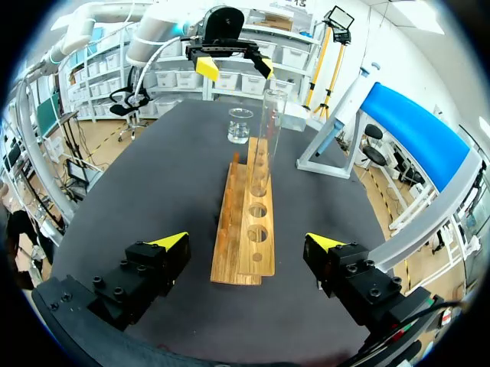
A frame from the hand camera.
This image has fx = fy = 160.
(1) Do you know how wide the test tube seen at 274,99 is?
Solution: about 1.8 cm
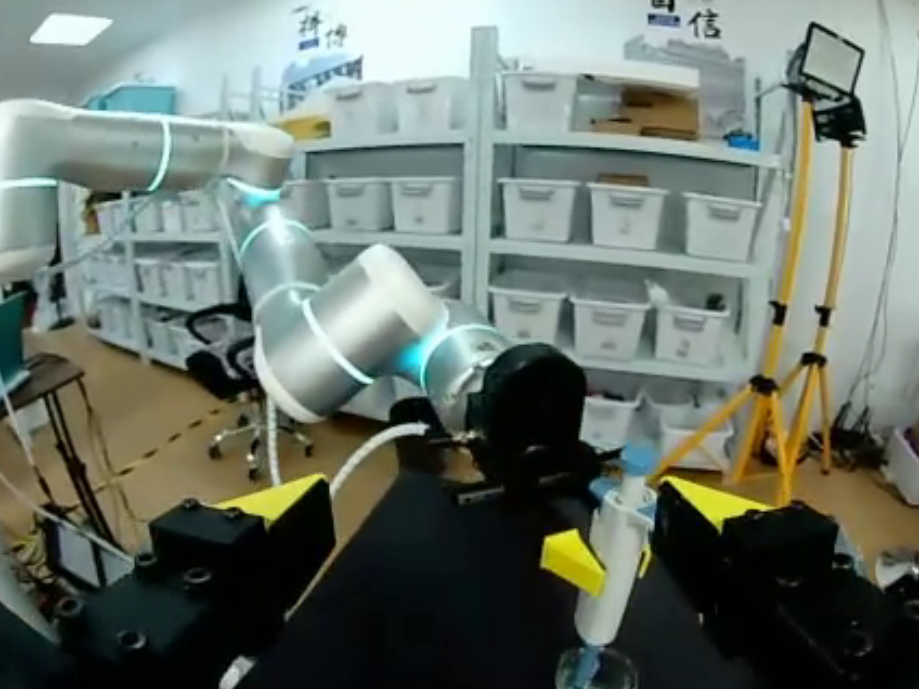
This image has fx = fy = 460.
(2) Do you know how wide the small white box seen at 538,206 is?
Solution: about 24.8 cm
